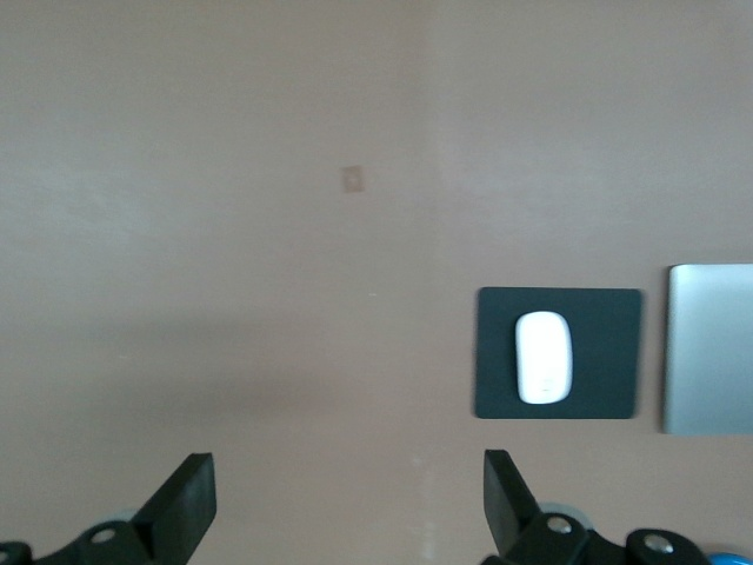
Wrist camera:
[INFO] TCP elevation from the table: 14.8 in
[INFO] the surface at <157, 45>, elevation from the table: 0.0 in
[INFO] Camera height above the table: 21.0 in
